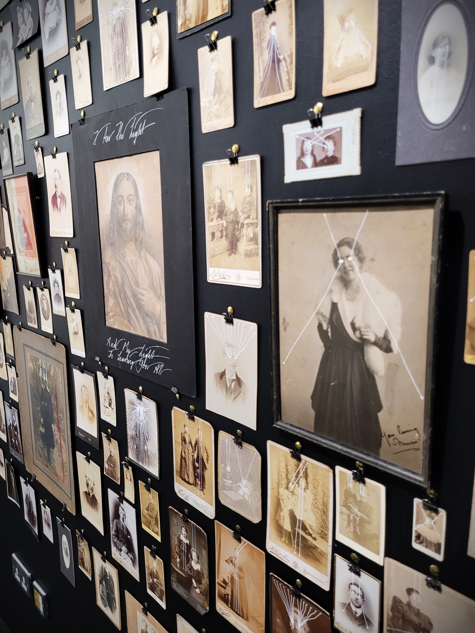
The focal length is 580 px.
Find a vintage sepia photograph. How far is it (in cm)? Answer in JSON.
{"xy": [132, 244], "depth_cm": 92.5}
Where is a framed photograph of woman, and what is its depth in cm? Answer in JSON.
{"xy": [358, 325], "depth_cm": 65.0}
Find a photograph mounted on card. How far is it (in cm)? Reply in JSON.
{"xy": [139, 236], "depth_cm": 90.8}
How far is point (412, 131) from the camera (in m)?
0.596
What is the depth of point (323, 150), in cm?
65.8
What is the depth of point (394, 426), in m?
0.637
